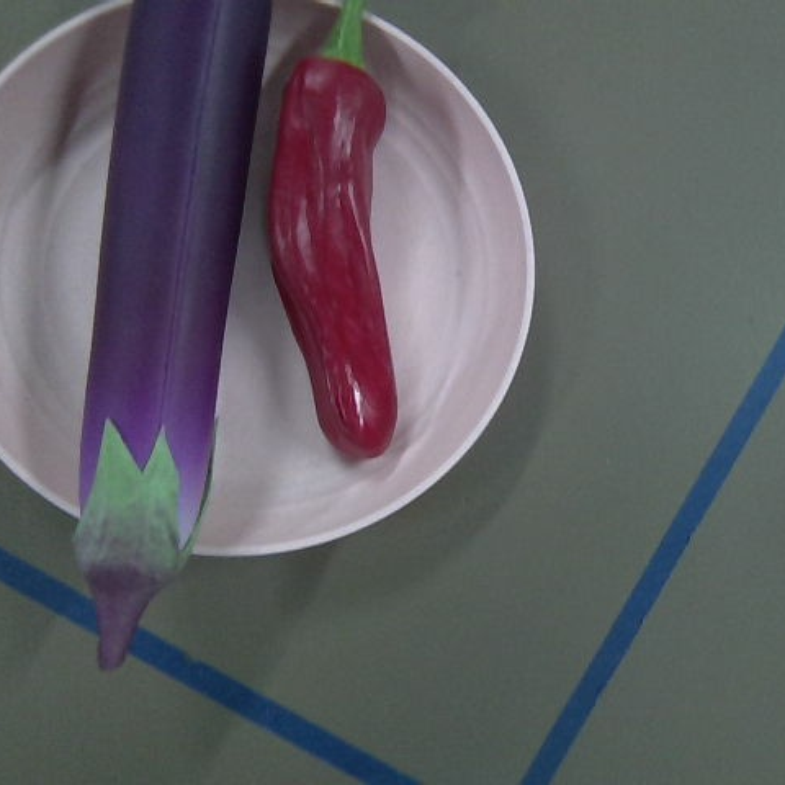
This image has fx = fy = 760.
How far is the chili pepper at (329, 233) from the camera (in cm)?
25.5
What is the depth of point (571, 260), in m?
0.299
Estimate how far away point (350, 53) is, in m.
0.255
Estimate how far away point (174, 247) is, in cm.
22.2
